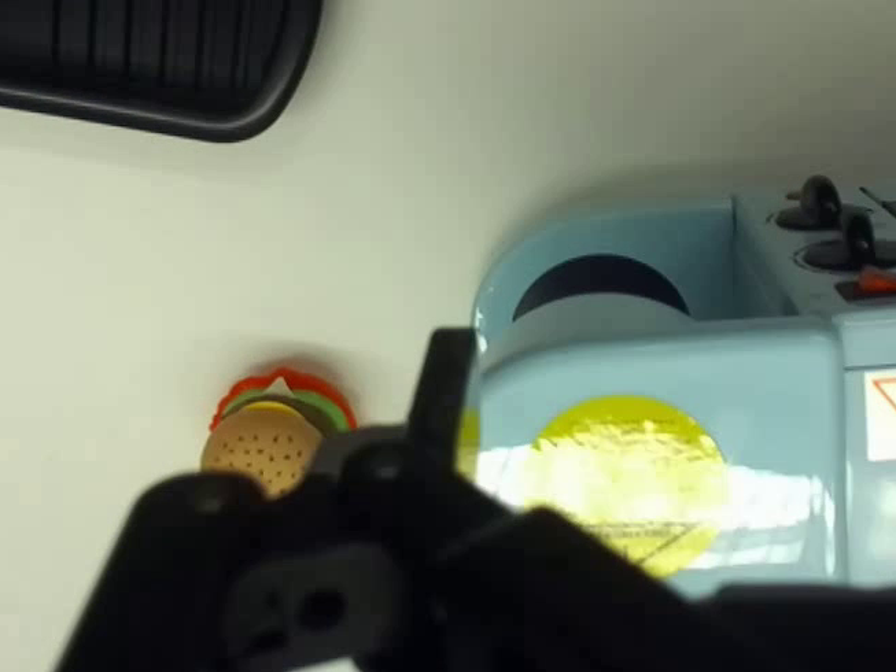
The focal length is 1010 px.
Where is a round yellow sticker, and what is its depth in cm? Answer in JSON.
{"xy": [629, 468], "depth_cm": 31.3}
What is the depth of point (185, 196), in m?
0.517
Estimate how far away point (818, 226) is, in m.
0.400
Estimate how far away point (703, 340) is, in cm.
30.6
